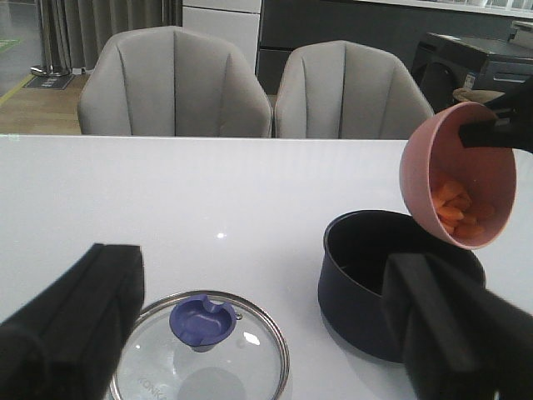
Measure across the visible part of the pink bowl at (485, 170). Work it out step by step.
Physical size ~ 12.9 cm
Edge pixels: (431, 119), (489, 242)
Size in pixels = sqrt((489 - 431)**2 + (242 - 119)**2) = 136 px
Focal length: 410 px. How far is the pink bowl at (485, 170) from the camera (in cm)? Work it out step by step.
Depth = focal length * physical size / size in pixels = 410 * 12.9 / 136 = 38.9 cm
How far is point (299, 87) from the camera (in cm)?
113.5
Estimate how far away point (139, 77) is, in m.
1.03
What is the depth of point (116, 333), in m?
0.09
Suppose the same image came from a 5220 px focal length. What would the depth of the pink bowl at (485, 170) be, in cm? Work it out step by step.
Depth = focal length * physical size / size in pixels = 5220 * 12.9 / 136 = 495.1 cm
